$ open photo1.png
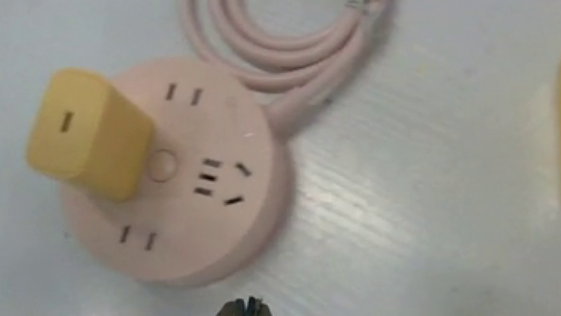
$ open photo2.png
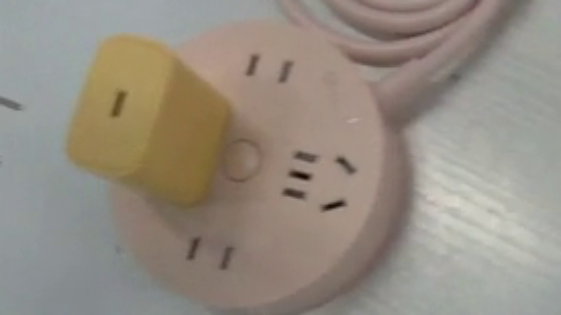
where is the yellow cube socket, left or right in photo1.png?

Left

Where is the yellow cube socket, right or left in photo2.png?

Left

